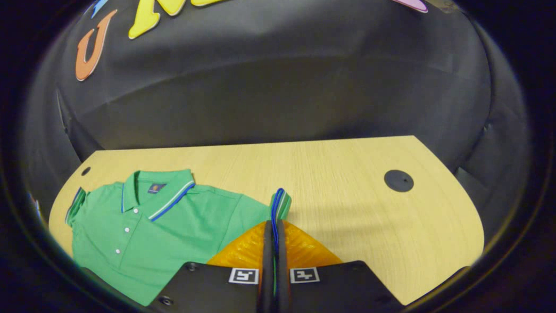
the wooden table at (357,207) range from camera (centimetres): 20
farther of the green polo shirt at (155,233) and the spot at (380,76): spot at (380,76)
more distant of the spot at (166,211) / the spot at (238,151): spot at (238,151)
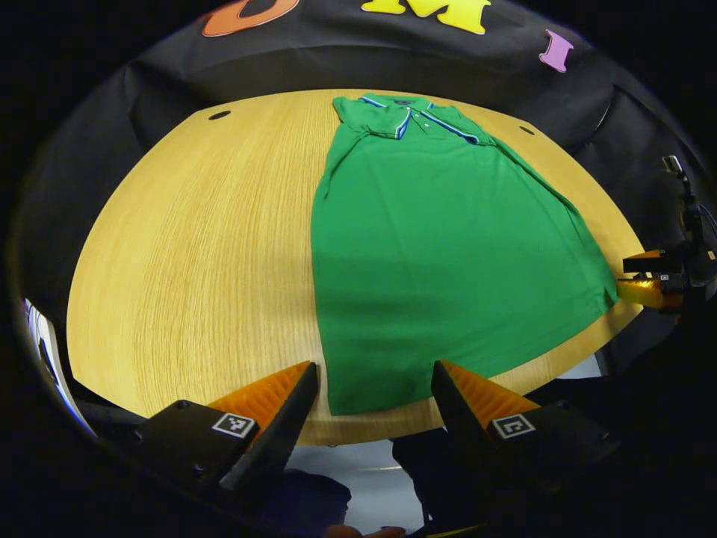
the spot at (243,426) range from camera (centimetres): 6
farther of the spot at (508,419) and the wooden table at (188,246): wooden table at (188,246)
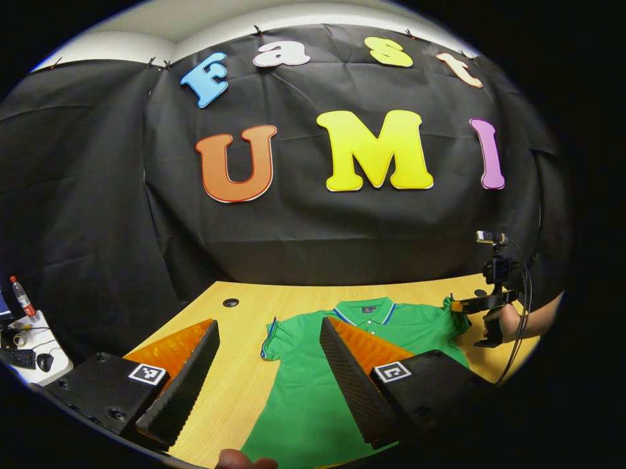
the spot at (161,326) range from camera (centimetres): 61
farther of the spot at (326,96) and the spot at (154,231): spot at (154,231)
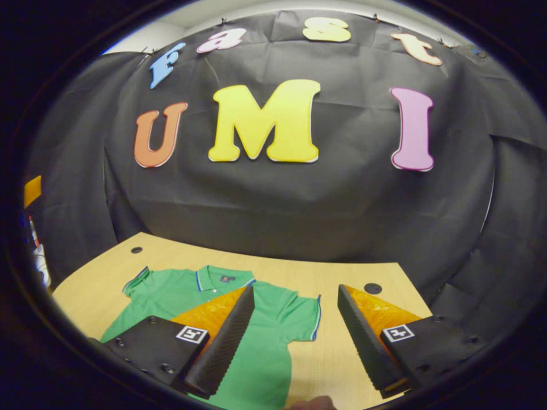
the green shirt at (270,324) range from camera (centimetres): 31
farther of the black cloth wall at (298,210) and the spot at (311,303): black cloth wall at (298,210)
